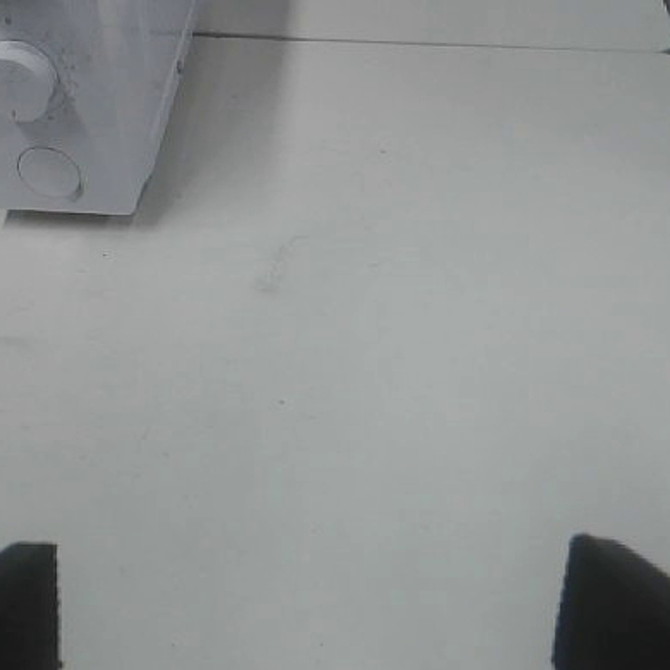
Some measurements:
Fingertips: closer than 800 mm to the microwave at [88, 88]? yes
